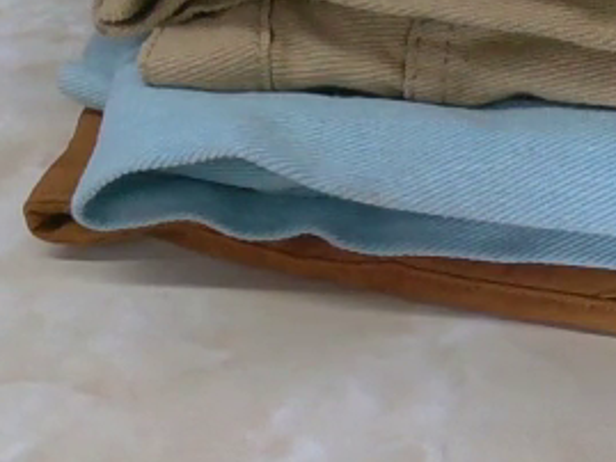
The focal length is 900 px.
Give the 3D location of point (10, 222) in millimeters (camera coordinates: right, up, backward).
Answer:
(-82, 2, -266)

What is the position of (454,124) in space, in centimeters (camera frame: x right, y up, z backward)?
(3.4, 2.4, -20.3)

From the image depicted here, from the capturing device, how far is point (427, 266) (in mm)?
225

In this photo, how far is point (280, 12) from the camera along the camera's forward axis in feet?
0.714

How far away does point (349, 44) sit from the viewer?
0.214 metres

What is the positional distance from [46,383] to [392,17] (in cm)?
11.9

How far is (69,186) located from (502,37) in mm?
119

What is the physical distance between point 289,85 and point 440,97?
0.037 meters

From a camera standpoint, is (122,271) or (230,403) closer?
(230,403)

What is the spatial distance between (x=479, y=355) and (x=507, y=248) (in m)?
0.028

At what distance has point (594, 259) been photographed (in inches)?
8.10

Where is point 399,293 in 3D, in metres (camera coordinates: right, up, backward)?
(0.024, -0.016, -0.232)

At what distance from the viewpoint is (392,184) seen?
0.199m

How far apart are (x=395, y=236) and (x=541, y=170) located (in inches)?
1.58

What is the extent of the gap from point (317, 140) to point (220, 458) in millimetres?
74

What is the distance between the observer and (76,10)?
349 millimetres

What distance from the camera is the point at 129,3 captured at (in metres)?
0.232

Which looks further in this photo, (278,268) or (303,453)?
(278,268)

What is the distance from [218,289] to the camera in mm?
241

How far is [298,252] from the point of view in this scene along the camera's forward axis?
23.3 centimetres
